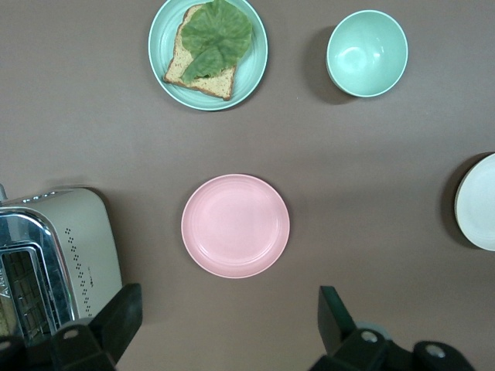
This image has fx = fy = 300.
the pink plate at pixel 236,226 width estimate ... 0.20 m.
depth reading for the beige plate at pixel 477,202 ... 0.58 m.
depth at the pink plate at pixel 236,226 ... 0.57 m.
